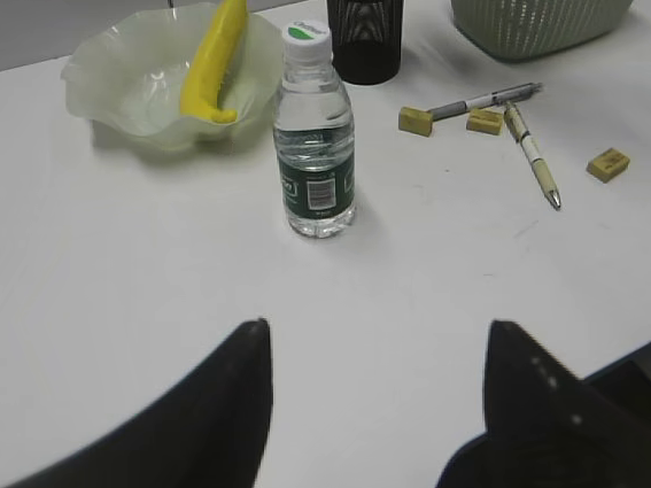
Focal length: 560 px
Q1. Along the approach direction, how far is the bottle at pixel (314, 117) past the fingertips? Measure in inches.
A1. The bottle at pixel (314, 117): 10.7in.

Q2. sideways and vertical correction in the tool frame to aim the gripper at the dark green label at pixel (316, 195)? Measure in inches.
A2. To center the dark green label at pixel (316, 195) on the tool axis, the gripper moves 1.6in left and 2.6in down.

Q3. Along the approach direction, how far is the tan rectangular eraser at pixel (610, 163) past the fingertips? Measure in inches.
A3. The tan rectangular eraser at pixel (610, 163): 14.9in.

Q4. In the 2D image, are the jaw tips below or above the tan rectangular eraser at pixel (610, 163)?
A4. In the 2D image, the jaw tips are below the tan rectangular eraser at pixel (610, 163).

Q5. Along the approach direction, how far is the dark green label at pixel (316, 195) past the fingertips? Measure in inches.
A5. The dark green label at pixel (316, 195): 11.5in.

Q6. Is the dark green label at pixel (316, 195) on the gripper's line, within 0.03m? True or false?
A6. False

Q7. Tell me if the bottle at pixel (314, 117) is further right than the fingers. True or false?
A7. False

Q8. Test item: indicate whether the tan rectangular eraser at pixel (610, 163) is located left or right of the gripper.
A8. It's right for the tan rectangular eraser at pixel (610, 163).

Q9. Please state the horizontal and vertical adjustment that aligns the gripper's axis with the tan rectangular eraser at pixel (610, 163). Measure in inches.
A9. To center the tan rectangular eraser at pixel (610, 163) on the tool axis, the gripper moves 8.2in right and 2.6in down.

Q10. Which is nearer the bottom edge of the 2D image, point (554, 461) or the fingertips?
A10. Point (554, 461) is closer to the bottom edge than the fingertips.

